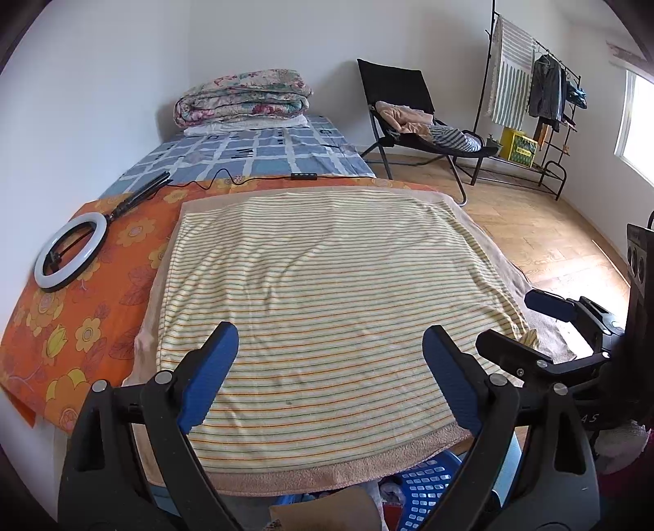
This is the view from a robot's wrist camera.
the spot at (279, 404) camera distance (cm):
22
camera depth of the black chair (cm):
141
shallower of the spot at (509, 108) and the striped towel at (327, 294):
striped towel at (327, 294)
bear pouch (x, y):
no bear pouch in view
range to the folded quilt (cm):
105
